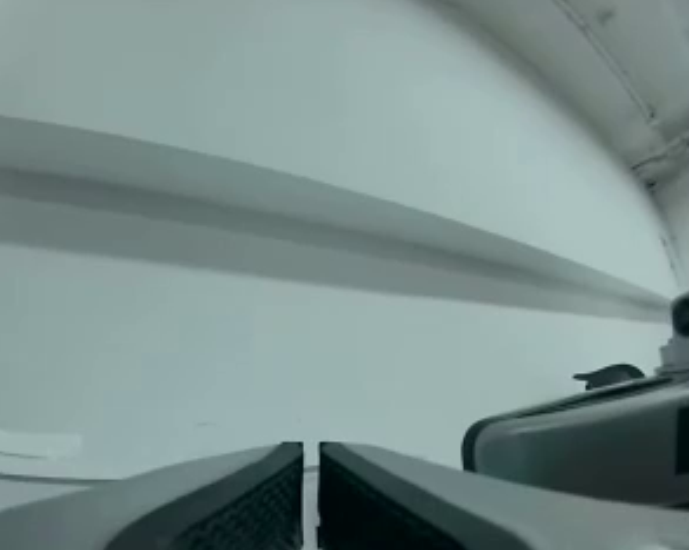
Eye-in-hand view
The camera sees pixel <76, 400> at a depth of 45.7 centimetres.
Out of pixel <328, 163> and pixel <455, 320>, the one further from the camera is pixel <455, 320>.
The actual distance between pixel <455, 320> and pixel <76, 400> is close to 90.7 centimetres.
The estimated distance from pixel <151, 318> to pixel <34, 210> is 30.0 centimetres.
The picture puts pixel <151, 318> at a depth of 56.7 centimetres.
